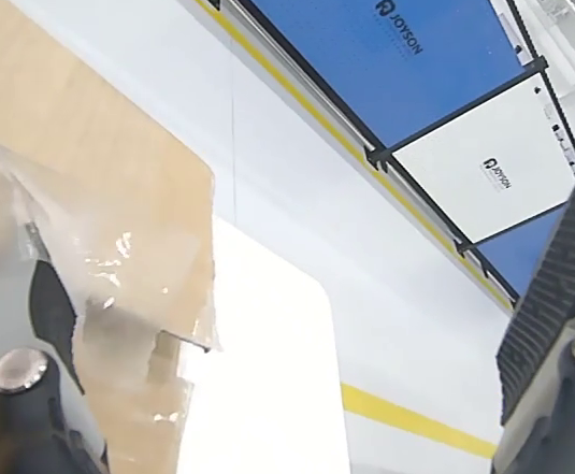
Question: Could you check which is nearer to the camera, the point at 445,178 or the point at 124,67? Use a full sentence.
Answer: Of the point at 445,178 and the point at 124,67, the lower depth value goes to the point at 124,67.

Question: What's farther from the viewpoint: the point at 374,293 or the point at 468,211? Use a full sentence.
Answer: Comparing the point at 468,211 and the point at 374,293, the more distant object is the point at 468,211.

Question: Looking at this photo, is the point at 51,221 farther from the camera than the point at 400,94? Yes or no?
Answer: No

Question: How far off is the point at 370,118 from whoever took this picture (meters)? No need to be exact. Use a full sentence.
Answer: The range from the camera to the point at 370,118 is 3.1 m.

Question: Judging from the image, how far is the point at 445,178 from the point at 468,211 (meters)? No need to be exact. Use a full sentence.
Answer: The point at 468,211 lies at a distance from the point at 445,178 of about 0.4 m.

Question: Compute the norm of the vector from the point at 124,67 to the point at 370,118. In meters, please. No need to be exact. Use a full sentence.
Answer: The straight-line distance between the point at 124,67 and the point at 370,118 is 1.8 m.

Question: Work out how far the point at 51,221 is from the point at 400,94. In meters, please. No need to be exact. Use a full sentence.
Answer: The estimated distance from the point at 400,94 to the point at 51,221 is 3.0 m.

